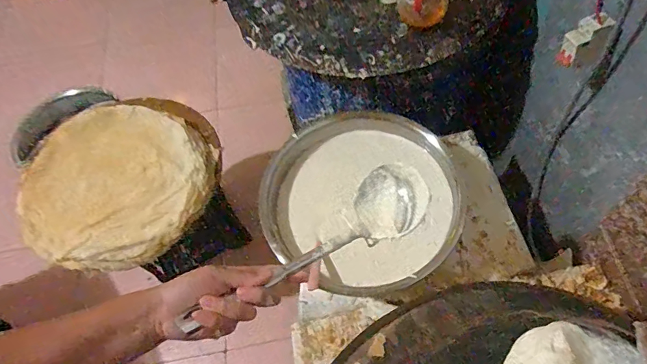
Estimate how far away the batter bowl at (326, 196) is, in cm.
84.9
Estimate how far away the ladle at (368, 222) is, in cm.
53.6
